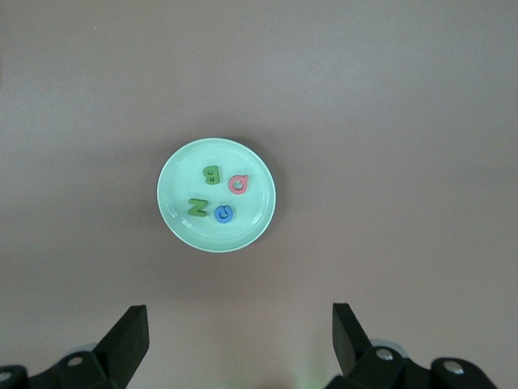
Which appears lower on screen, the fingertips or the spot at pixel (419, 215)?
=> the fingertips
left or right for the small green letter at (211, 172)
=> left
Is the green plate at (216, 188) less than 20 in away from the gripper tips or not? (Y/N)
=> Y
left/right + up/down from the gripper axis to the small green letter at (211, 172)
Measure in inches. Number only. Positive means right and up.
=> -2.7, 2.2
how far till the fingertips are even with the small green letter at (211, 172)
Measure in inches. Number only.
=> 14.9
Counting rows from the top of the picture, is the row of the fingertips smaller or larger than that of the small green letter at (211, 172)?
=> larger
